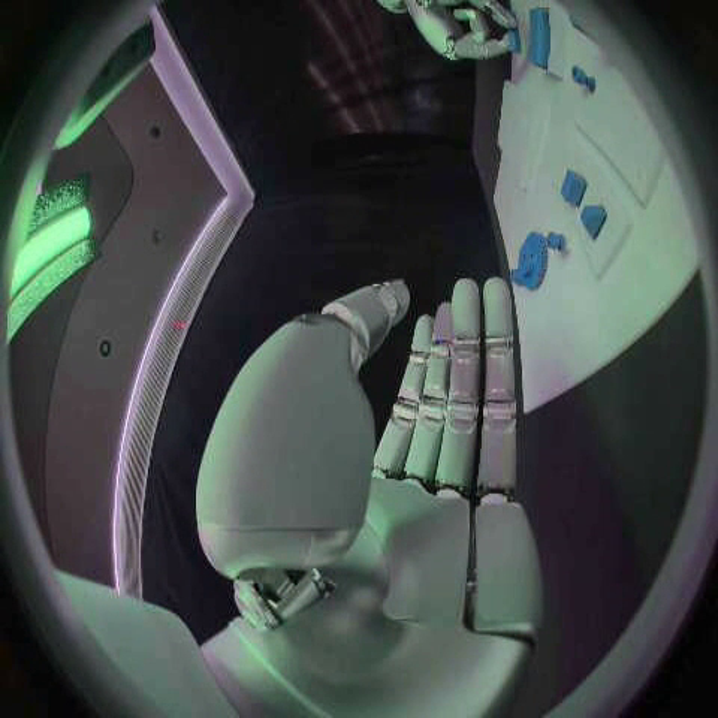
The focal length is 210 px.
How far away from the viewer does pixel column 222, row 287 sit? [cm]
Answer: It's about 123.3 cm away.
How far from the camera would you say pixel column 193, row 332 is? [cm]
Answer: Around 120.0 cm.
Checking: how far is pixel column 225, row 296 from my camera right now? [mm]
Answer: Pixel column 225, row 296 sits about 1180 mm away.
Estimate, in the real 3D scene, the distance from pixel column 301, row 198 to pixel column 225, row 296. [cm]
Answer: About 79.3 cm, straight-line.
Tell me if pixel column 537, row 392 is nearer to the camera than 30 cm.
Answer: Yes.
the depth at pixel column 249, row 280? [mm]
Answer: Close to 1144 mm.
